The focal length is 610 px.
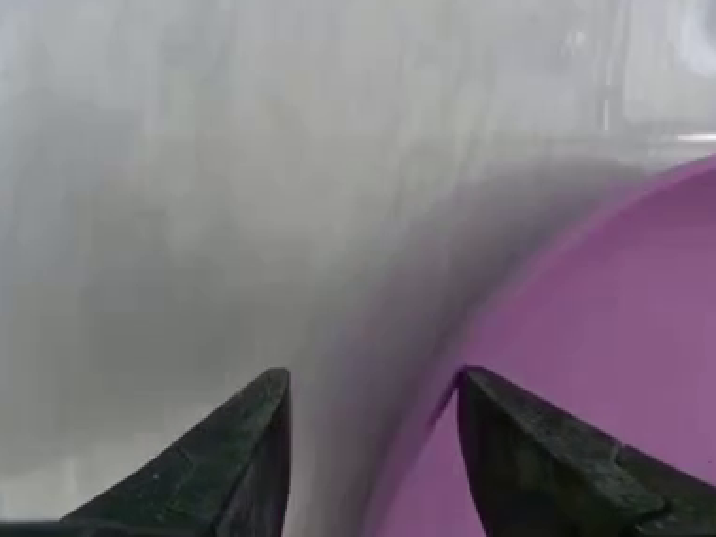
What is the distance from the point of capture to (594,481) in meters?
0.065

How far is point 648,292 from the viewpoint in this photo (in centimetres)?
17.2

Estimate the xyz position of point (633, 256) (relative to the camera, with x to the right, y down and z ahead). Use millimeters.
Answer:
(73, -3, 166)

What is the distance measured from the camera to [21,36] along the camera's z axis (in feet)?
0.348

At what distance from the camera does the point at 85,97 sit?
0.112m

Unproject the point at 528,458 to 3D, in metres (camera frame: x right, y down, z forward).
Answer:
(0.021, 0.024, 0.077)

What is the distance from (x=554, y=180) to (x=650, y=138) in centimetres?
3.7

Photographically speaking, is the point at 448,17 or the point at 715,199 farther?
the point at 715,199

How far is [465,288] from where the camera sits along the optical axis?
0.157 m

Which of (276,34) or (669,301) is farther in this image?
(669,301)

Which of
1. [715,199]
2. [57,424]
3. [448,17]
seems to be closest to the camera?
[57,424]

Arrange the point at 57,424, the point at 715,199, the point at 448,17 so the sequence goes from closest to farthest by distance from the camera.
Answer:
1. the point at 57,424
2. the point at 448,17
3. the point at 715,199

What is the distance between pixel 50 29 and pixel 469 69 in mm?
92

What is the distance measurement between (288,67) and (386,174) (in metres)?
0.033

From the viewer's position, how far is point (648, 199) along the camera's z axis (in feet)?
0.520

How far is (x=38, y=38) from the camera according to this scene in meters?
0.107

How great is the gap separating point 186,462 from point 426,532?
9.5 cm

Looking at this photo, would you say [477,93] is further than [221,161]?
Yes

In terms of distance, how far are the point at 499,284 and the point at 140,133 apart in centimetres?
9.2

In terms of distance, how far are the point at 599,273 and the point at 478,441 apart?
0.282ft

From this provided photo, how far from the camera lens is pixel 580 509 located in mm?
65

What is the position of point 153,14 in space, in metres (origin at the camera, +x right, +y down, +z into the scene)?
(-0.039, -0.048, 0.116)

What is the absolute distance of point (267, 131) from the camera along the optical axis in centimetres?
12.9
